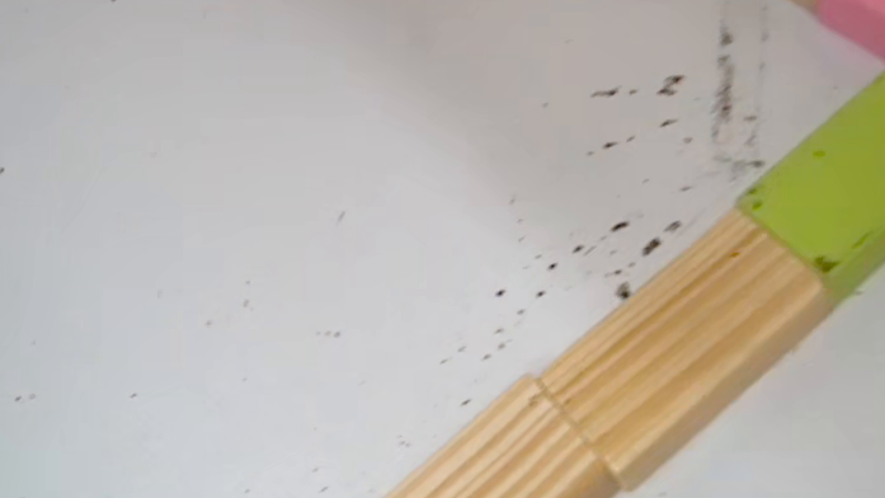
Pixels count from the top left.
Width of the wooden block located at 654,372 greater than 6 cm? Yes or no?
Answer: No
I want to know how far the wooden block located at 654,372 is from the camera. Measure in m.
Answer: 0.186
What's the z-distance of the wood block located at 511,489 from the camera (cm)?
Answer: 18.1
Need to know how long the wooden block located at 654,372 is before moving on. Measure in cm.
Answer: 6.0
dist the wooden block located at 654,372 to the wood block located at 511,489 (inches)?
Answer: 1.5
